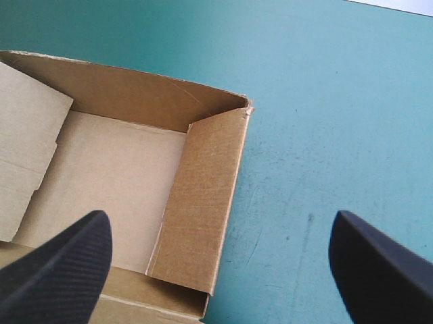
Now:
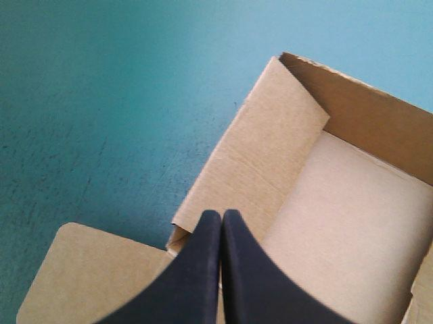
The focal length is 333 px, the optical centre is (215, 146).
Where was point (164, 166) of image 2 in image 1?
hidden
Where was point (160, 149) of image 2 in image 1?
hidden
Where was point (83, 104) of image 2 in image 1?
hidden
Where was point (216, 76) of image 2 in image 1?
[278, 86]
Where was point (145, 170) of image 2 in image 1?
hidden
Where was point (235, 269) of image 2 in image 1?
on the gripper
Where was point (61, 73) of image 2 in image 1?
hidden
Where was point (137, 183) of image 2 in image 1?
hidden
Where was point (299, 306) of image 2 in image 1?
on the gripper
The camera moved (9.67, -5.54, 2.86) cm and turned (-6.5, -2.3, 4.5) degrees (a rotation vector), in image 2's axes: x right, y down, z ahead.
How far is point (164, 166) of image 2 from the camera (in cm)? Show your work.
In image 1: hidden, so can't triangulate
Estimated depth ≈ 39.4 cm
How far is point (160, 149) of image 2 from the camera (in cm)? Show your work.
In image 1: hidden, so can't triangulate
Estimated depth ≈ 40.0 cm
